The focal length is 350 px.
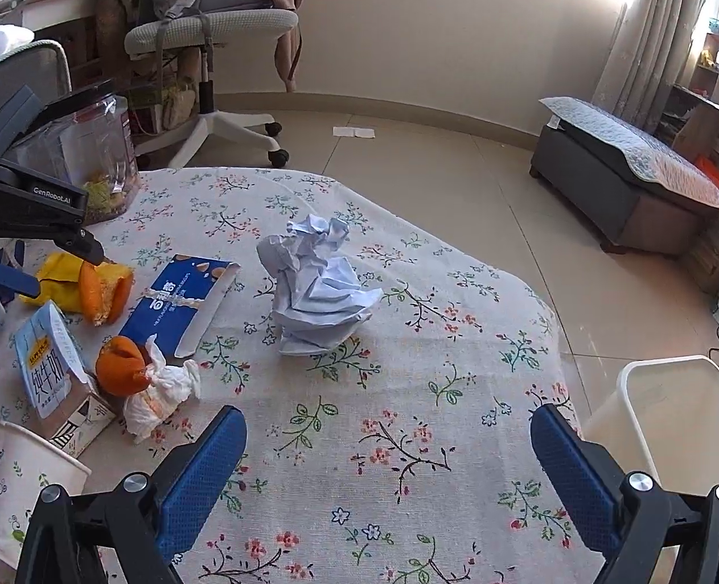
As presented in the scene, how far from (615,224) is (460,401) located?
3.317 feet

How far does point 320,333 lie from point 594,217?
3.658ft

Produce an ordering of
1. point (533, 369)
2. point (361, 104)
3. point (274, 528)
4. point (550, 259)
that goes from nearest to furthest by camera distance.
point (274, 528), point (533, 369), point (550, 259), point (361, 104)

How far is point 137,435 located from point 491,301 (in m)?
0.283

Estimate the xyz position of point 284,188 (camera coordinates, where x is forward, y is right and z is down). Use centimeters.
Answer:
(39.7, -8.9, -12.3)

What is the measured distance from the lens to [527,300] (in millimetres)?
295

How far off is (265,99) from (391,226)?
1.549 metres

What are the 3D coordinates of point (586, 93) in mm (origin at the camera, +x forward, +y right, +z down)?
(1298, 1118, -1045)

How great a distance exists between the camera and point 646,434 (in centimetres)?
33.5

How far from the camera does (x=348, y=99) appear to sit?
5.025 ft

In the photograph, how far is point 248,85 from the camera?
59.60 inches

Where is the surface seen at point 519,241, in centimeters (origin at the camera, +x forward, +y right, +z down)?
(87.9, 43.0, -14.2)

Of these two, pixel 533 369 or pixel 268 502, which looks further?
pixel 533 369

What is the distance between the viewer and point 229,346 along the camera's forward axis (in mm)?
232

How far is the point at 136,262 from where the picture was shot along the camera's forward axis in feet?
0.942

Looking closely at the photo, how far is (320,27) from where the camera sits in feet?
4.275

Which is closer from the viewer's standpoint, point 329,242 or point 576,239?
point 329,242

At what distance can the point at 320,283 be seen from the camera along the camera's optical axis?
0.763ft

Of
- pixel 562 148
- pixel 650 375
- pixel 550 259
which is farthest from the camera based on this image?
pixel 562 148

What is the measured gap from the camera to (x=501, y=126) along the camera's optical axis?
1.529m

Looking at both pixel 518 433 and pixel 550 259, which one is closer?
pixel 518 433

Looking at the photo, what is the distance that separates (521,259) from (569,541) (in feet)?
2.546

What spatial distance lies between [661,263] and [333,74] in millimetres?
1646
